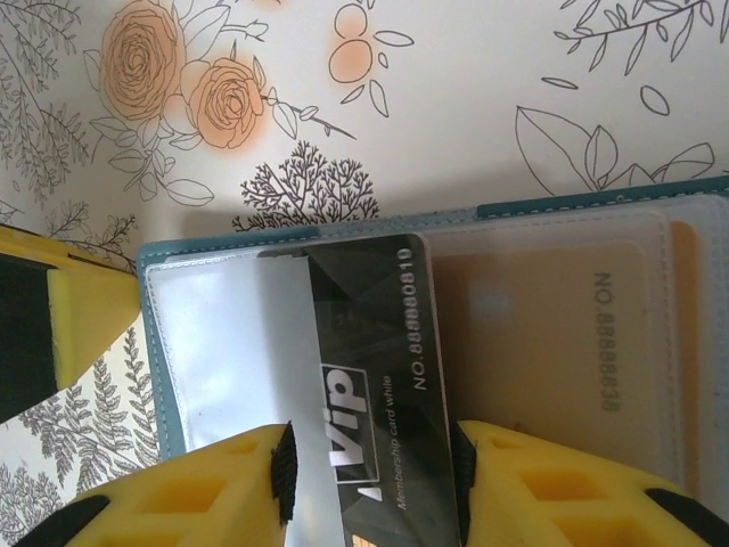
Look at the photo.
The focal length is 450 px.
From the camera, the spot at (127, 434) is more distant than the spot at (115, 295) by 27 mm.
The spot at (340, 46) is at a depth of 117 mm.
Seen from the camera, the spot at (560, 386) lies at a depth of 86 mm.
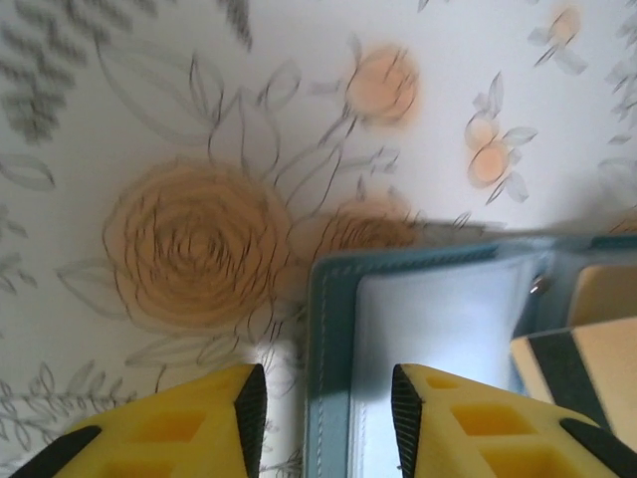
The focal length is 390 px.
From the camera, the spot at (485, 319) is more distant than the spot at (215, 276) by 22 mm.
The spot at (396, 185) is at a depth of 101 mm.
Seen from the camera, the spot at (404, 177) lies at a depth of 101 mm.
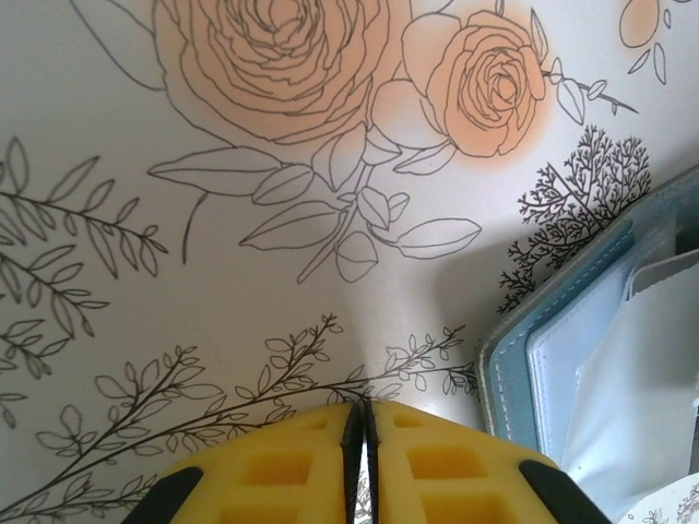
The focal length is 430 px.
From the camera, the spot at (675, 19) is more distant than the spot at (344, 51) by 29 mm.
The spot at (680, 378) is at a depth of 109 mm.
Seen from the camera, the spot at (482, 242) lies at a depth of 93 mm.
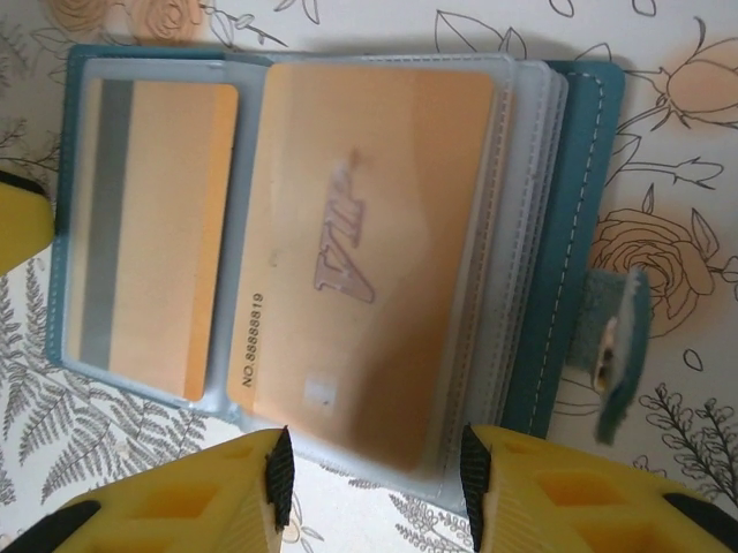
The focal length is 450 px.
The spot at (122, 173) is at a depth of 129 mm.
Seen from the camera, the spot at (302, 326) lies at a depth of 107 mm.
